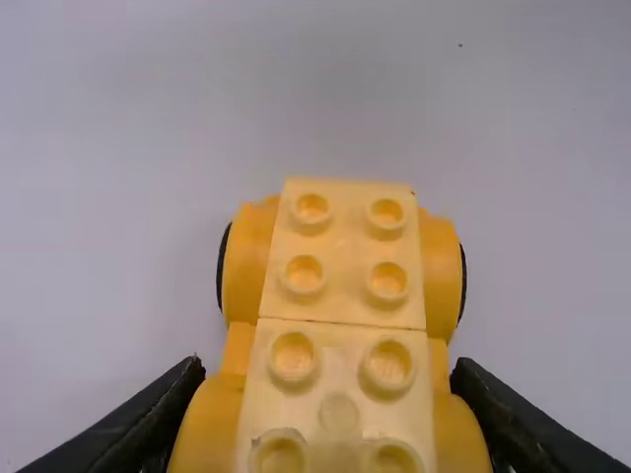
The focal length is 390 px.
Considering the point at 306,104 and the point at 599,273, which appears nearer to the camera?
the point at 599,273

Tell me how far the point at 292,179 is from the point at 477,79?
0.140 meters

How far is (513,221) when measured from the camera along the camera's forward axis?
137mm

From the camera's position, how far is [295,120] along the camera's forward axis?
16.3 cm

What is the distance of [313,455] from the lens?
63mm

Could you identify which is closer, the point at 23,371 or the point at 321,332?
the point at 321,332

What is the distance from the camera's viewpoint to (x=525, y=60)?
19.7cm

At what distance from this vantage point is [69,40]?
0.624 feet

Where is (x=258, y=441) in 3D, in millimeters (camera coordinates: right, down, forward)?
(-11, 33, 63)

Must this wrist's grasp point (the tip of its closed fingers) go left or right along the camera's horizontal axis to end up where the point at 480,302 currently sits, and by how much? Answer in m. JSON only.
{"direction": "right", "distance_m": 0.048}

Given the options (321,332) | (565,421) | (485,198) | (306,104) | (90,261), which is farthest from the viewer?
(306,104)

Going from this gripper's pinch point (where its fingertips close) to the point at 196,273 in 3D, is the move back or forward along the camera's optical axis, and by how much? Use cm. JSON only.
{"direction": "forward", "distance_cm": 2.5}

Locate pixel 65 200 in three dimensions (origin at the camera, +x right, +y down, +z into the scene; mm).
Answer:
(-91, -14, 134)

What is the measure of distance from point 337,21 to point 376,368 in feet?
0.662

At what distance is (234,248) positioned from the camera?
9.1cm

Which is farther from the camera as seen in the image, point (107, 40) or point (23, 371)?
point (107, 40)

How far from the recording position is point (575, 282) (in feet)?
0.407

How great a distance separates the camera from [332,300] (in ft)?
0.252

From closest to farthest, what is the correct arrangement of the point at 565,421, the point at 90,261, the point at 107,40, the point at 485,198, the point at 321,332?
the point at 321,332 → the point at 565,421 → the point at 90,261 → the point at 485,198 → the point at 107,40

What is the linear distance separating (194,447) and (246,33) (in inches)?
7.80

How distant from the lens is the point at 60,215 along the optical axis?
13.0 cm

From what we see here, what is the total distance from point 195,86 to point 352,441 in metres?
0.163

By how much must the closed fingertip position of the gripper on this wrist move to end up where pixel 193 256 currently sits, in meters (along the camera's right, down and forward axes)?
(-0.042, -0.029, 0.028)

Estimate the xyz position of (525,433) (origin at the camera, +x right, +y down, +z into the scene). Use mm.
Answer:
(32, 31, 61)

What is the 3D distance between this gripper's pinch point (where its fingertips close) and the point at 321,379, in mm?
27

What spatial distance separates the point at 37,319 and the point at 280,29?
176 millimetres
